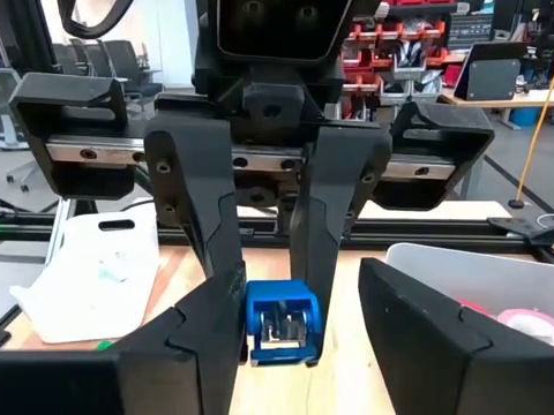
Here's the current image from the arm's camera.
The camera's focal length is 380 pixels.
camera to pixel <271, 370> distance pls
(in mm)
Depth: 398 mm.

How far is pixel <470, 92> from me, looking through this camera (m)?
It's roughly 1.950 m from the lens.

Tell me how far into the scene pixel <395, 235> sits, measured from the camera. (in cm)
I'd estimate 61.0 cm.

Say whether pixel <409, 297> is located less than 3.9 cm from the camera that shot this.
no

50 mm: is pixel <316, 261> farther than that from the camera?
yes

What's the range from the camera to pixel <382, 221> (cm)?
It's about 64.3 cm away.

